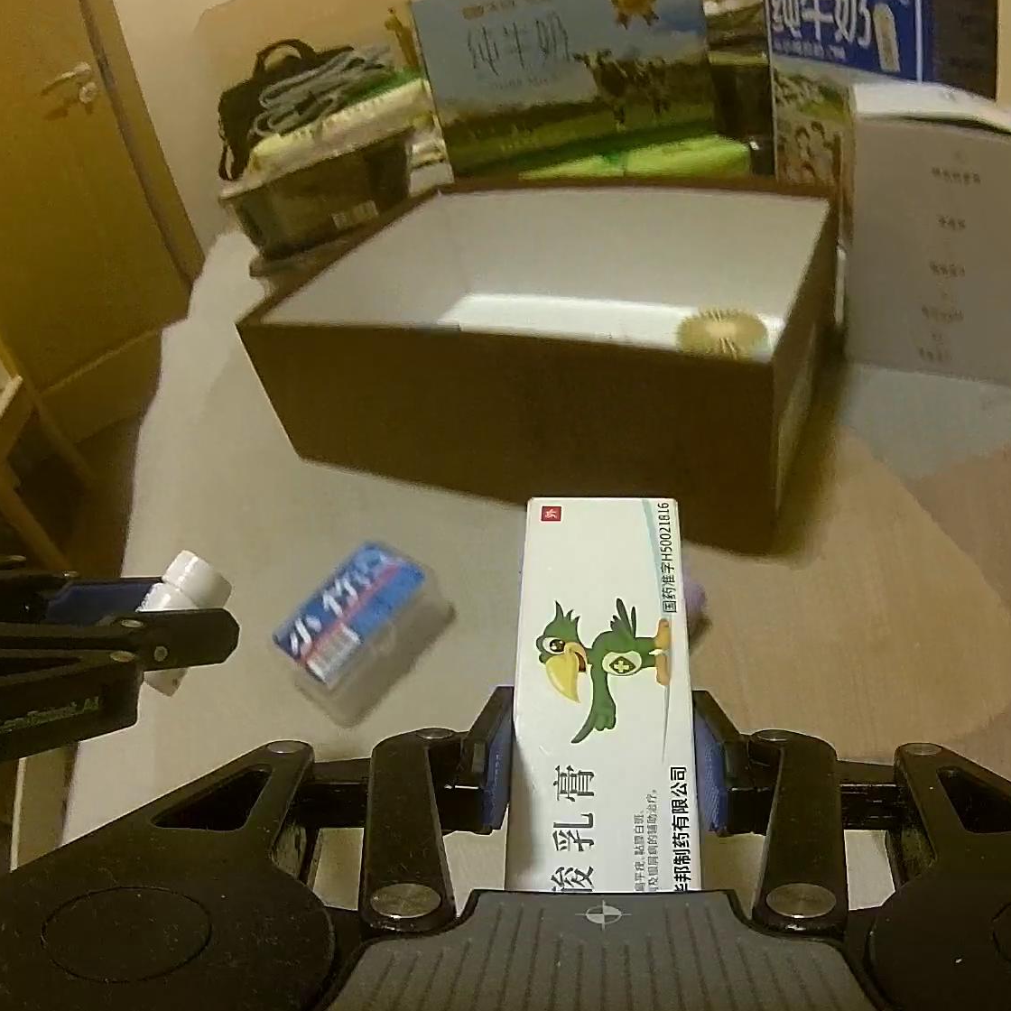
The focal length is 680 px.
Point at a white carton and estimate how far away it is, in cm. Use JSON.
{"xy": [601, 793], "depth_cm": 11.6}
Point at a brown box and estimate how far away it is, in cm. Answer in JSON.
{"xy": [511, 341], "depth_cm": 29.4}
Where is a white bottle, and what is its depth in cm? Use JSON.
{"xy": [190, 581], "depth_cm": 19.3}
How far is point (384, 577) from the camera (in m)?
0.322
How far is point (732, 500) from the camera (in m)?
0.316
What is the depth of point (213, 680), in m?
0.329
